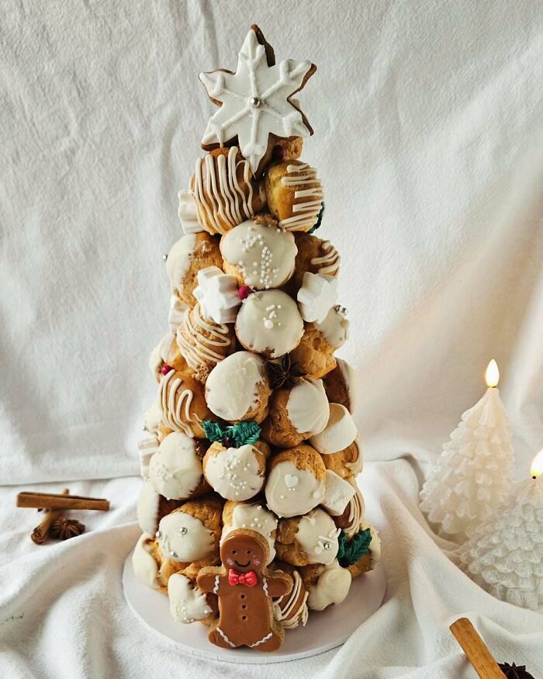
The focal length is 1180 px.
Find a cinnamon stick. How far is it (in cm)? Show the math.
Position in the image: (60, 501)
Endpoints: (17, 498), (108, 504)
Apparent span = √((108 - 17)² + (504 - 498)²) = 91 px
Physical span ≈ 7.7 cm
Distance from the camera = focal length · physical span / apparent span = 1180 · 7.7 / 91 = 99.8 cm
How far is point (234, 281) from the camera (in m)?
0.778
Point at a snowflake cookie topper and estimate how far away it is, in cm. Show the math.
Position in the image: (257, 100)
Endpoints: (240, 150), (272, 49)
Apparent span = √((272 - 240)² + (150 - 49)²) = 106 px
Physical span ≈ 6.8 cm
Distance from the camera = focal length · physical span / apparent span = 1180 · 6.8 / 106 = 75.7 cm
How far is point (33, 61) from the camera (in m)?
0.984
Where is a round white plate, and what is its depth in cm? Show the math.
Position in the image: (295, 639)
Endpoints: (141, 621), (378, 607)
Apparent span = √((378 - 141)² + (621 - 607)²) = 237 px
Physical span ≈ 16.8 cm
Distance from the camera = focal length · physical span / apparent span = 1180 · 16.8 / 237 = 83.6 cm
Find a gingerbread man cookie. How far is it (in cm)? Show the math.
Position in the image: (245, 594)
Endpoints: (239, 528), (250, 646)
Apparent span = √((250 - 239)² + (646 - 528)²) = 119 px
Physical span ≈ 7.9 cm
Distance from the camera = focal length · physical span / apparent span = 1180 · 7.9 / 119 = 78.3 cm
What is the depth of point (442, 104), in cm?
98.4
